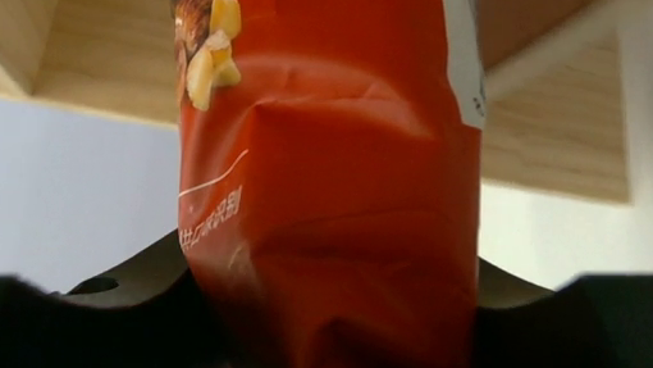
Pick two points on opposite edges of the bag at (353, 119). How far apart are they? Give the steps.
Actual span ≈ 4.9 cm
Endpoints: (179, 126), (483, 114)
Span in pixels = √((483 − 179)² + (126 − 114)²) = 304 px
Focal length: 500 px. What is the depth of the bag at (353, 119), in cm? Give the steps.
Depth = focal length × actual span ÷ span in pixels = 500 × 4.9 ÷ 304 = 8.1 cm
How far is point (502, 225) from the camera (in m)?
0.517
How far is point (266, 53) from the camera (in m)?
0.075
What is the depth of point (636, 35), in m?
0.391
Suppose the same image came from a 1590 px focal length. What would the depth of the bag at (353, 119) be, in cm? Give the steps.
Depth = focal length × actual span ÷ span in pixels = 1590 × 4.9 ÷ 304 = 25.6 cm
